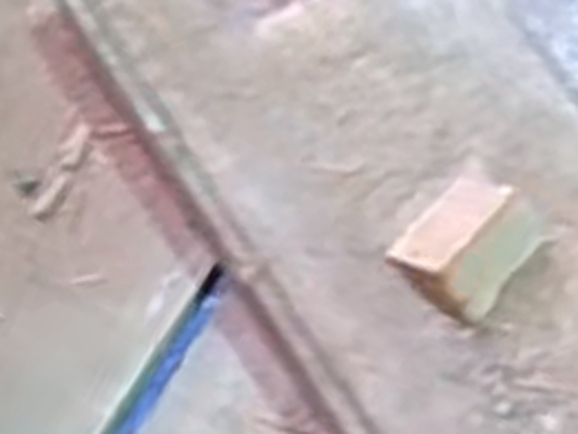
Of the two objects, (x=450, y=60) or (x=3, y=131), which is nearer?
(x=450, y=60)

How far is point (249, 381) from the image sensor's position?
1.903 feet

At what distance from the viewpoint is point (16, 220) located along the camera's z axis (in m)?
0.609

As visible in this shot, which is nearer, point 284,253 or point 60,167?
point 284,253

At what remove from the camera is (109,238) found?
60.5 cm

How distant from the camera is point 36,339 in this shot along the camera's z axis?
1.928 feet

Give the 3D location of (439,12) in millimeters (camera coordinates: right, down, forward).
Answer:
(57, -78, 567)

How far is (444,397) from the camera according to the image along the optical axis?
0.509 meters

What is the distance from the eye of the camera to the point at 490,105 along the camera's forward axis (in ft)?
1.812

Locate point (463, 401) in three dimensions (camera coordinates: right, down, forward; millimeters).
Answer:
(60, 63, 508)

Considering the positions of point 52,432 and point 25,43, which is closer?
point 52,432

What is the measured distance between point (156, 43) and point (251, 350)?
0.126 meters

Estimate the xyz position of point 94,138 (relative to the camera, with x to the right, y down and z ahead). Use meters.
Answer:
(-0.081, -0.033, 0.619)

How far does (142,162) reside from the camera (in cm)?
61.3

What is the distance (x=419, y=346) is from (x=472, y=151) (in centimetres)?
7.8

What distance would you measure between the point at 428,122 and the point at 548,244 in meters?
0.064

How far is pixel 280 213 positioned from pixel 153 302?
0.273ft

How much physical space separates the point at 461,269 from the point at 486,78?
86 mm

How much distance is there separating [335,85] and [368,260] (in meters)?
0.072

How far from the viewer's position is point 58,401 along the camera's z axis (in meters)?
0.575

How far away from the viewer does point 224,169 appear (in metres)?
0.543
